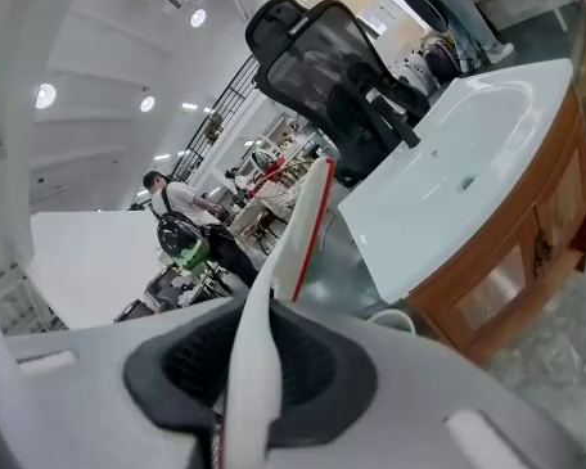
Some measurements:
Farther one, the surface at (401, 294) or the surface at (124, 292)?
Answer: the surface at (124, 292)
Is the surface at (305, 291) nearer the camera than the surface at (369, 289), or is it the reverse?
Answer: the surface at (369, 289)
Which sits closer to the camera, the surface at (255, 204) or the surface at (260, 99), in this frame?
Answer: the surface at (255, 204)
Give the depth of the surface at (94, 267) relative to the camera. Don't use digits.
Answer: seven feet
